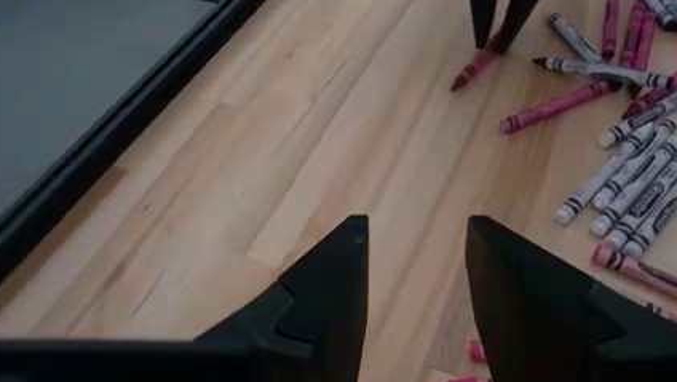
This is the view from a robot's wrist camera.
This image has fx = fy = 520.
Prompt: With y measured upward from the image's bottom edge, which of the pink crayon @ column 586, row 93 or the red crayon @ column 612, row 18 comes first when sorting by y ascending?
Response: the pink crayon

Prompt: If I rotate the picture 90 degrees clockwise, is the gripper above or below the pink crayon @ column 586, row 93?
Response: above

